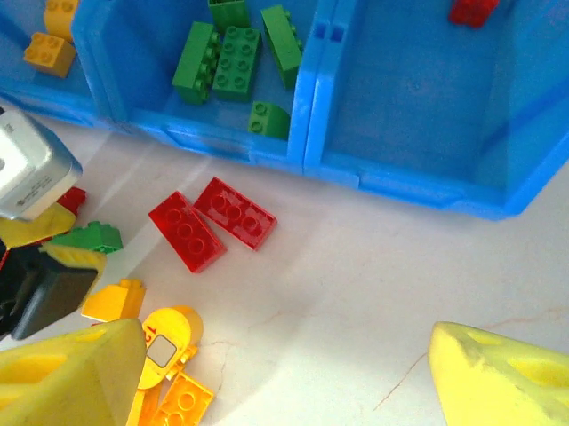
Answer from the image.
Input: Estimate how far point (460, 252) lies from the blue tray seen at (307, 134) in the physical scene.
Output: about 16.4 centimeters
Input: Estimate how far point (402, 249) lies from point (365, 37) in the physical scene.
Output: about 20.1 centimeters
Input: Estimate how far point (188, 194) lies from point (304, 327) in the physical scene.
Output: about 15.3 centimeters
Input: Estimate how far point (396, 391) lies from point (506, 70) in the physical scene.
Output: about 27.3 centimeters
